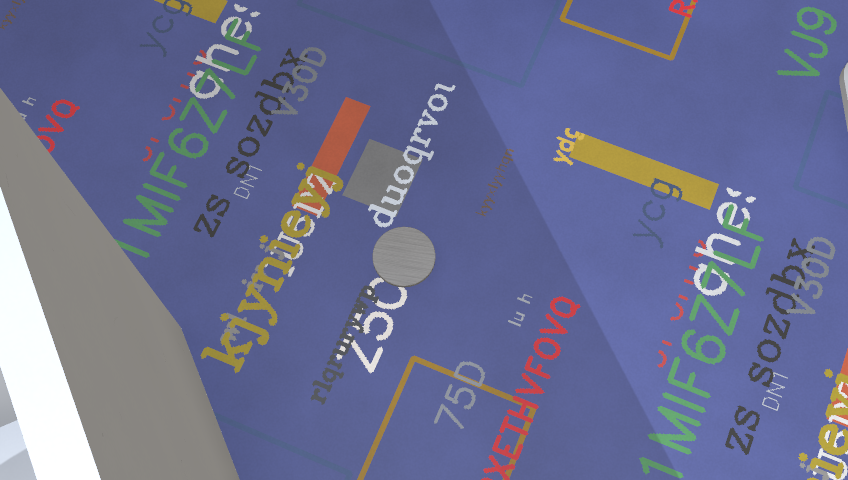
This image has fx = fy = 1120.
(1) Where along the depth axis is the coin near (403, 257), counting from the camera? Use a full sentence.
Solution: Looking through the camera, the coin near (403, 257) is about 42.3 cm away.
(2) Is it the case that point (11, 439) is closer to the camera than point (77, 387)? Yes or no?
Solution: no
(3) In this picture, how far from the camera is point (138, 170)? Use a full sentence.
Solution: The distance from the camera to point (138, 170) comes out to 43.9 cm.
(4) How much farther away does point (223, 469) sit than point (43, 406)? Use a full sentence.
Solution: The depth gap between point (43, 406) and the farther point (223, 469) is 17.6 cm.
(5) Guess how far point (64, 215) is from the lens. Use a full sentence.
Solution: Along the camera's viewing axis, point (64, 215) is 25.5 cm out.
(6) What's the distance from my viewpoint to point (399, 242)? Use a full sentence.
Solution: The picture puts point (399, 242) at a depth of 42.5 cm.
